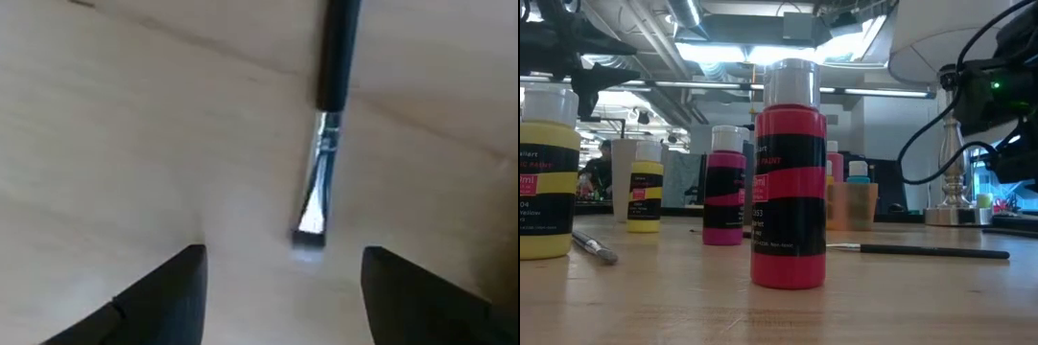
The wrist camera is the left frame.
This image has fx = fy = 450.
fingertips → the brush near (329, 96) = 0.041 meters.
